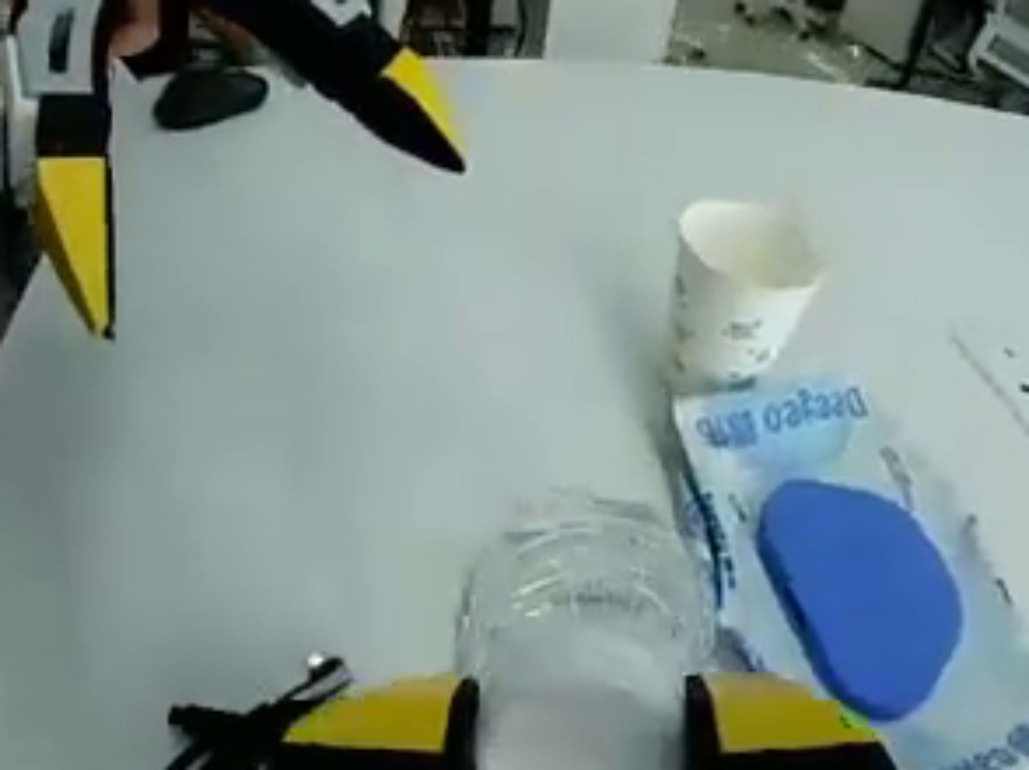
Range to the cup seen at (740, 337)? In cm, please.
33.0 cm
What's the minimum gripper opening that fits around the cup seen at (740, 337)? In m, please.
0.063 m
